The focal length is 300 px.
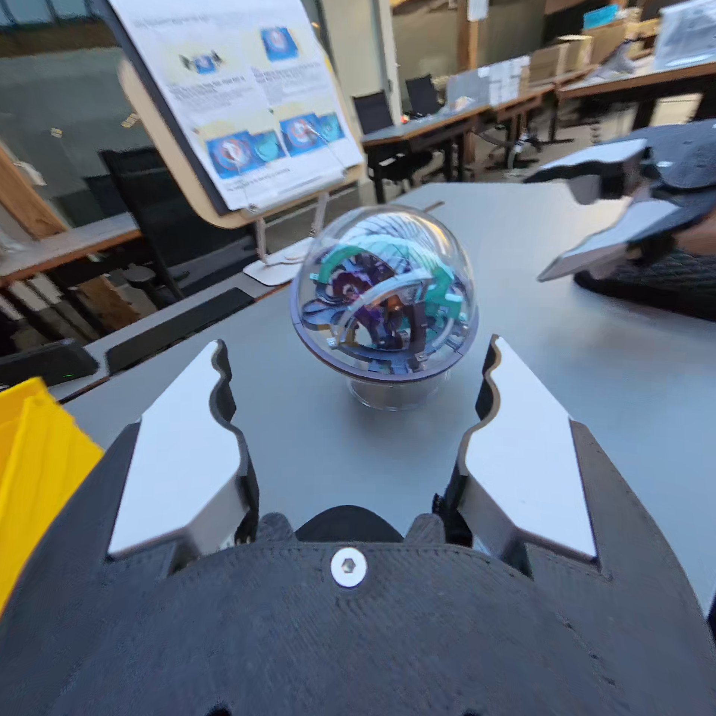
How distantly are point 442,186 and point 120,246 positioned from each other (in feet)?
4.82

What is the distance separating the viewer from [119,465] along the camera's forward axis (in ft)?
0.24

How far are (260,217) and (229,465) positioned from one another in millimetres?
529

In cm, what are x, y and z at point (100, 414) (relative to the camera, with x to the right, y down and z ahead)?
(-33.2, 7.3, 38.7)

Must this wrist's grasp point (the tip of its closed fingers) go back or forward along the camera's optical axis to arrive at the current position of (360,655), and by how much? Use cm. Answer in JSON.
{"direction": "back", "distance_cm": 11.2}

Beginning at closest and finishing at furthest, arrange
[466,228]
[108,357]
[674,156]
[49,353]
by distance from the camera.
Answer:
[674,156] < [49,353] < [108,357] < [466,228]

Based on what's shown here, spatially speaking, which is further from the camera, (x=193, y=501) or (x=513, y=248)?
(x=513, y=248)

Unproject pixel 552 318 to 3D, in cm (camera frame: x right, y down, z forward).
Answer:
(22.5, -4.5, 34.7)

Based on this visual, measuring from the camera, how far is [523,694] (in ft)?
0.12

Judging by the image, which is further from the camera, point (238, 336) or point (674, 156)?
point (238, 336)

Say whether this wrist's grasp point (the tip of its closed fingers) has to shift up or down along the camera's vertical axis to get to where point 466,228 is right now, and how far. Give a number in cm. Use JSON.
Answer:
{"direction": "up", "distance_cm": 24.5}

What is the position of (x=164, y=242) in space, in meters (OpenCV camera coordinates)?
(-0.738, -0.442, 1.146)

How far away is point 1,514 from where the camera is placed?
169 millimetres

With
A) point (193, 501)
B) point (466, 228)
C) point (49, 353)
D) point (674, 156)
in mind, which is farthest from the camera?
point (466, 228)

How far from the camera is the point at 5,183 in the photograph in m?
1.84

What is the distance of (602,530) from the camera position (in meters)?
0.06

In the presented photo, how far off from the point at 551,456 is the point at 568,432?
0.01 m

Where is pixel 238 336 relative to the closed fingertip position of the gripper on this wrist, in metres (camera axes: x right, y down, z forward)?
(-0.185, -0.020, 0.315)

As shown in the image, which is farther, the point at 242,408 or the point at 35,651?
the point at 242,408

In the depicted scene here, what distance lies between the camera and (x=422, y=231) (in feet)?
0.76

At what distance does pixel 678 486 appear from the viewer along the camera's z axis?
198 mm

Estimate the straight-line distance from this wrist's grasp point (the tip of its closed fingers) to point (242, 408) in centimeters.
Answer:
24.0

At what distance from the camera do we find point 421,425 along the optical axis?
276 millimetres

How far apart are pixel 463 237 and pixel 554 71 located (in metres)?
4.63

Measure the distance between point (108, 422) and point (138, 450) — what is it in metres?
0.40

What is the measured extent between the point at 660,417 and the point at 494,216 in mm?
512

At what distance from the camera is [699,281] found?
12.31 inches
